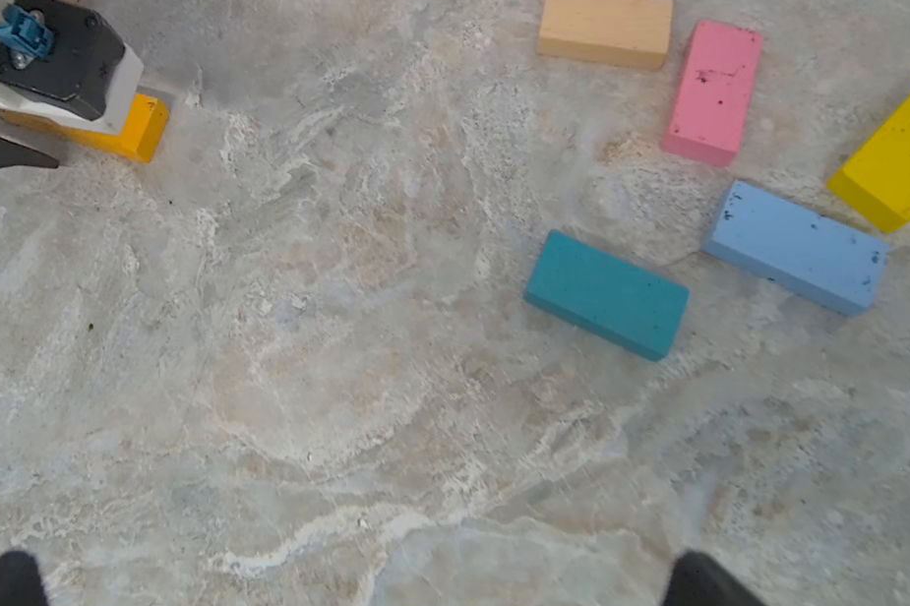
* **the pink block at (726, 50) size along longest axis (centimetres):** 6
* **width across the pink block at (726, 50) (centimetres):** 3
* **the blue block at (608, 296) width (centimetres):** 3
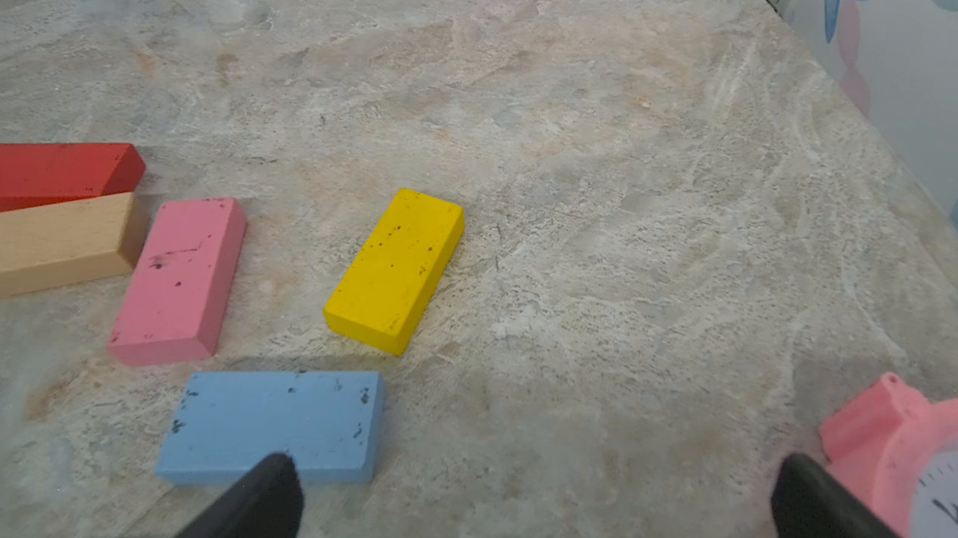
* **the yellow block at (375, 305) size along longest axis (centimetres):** 6
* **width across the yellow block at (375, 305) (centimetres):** 3
